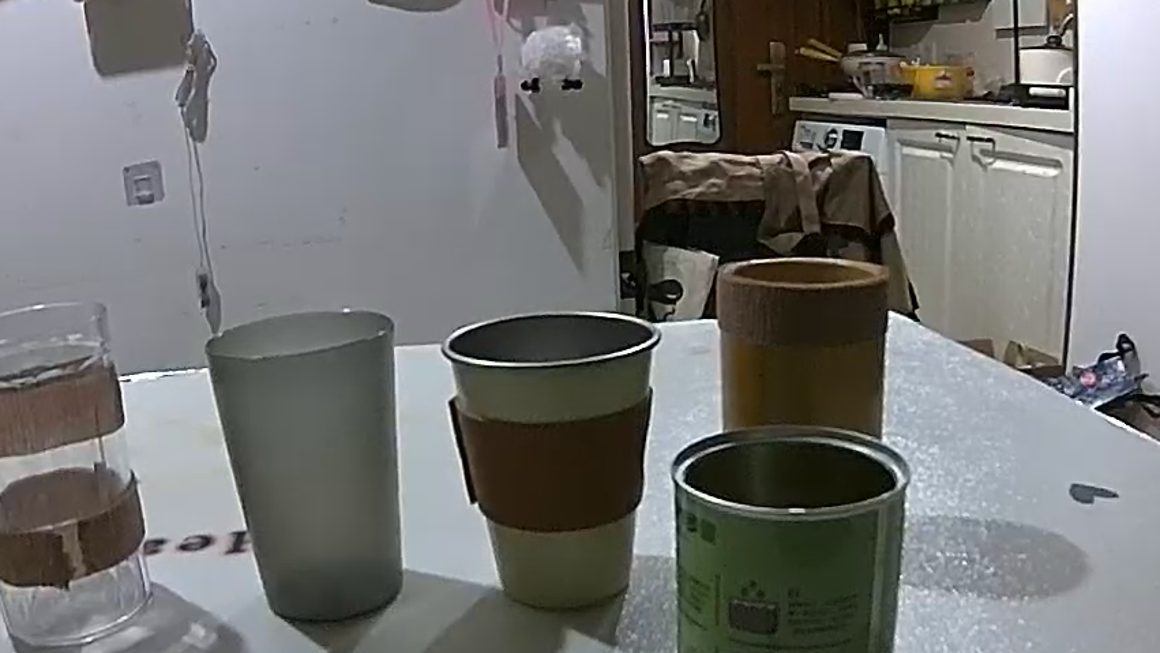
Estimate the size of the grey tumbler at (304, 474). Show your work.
True size: about 12.4 cm
Edges: (299, 314), (310, 619)
Size in pixels = sqrt((310 - 299)^2 + (619 - 314)^2) = 305 px
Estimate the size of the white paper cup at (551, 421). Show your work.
True size: about 12.0 cm
Edges: (551, 314), (551, 608)
Size in pixels = 608 - 314 = 294 px
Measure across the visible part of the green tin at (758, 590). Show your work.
True size: about 6.7 cm
Edges: (678, 590), (897, 590)
Size in pixels = 897 - 678 = 219 px
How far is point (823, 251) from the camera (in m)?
1.541
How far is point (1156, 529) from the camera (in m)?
0.433
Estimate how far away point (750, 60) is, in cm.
342.4
